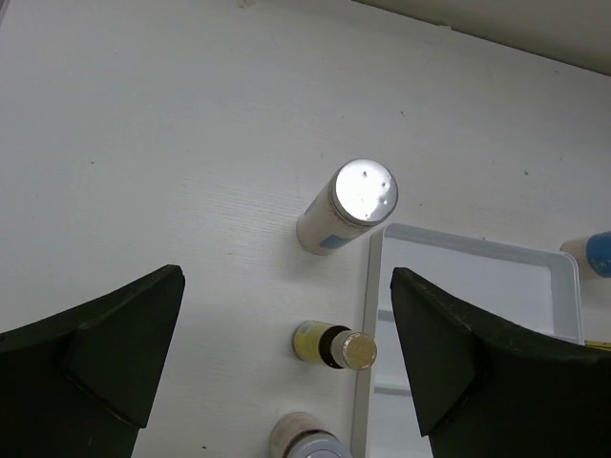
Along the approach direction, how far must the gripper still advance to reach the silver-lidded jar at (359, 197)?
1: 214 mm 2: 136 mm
2

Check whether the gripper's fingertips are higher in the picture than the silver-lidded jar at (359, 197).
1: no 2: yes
1

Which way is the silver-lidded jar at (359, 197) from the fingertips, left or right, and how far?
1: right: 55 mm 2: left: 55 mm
1

